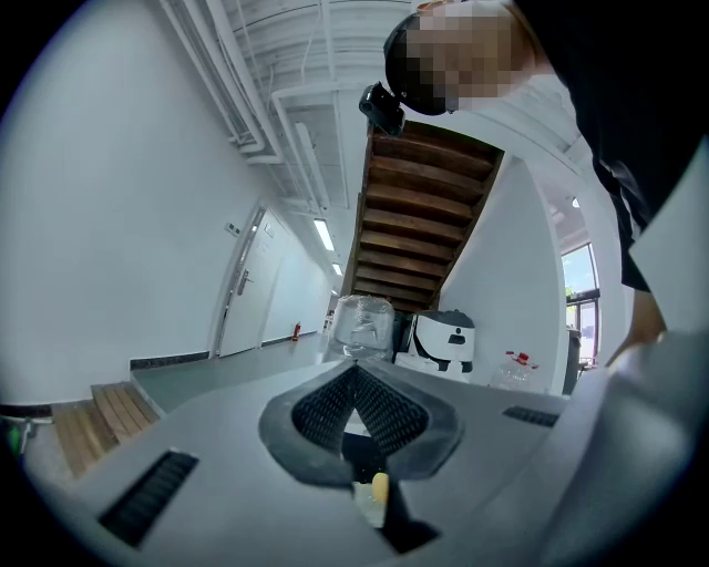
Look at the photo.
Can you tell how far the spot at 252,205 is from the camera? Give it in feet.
5.7 ft
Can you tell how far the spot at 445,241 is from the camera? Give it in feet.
5.9 ft
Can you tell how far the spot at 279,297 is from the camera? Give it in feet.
9.3 ft
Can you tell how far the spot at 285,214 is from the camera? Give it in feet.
8.1 ft
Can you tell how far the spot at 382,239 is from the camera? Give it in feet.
6.2 ft
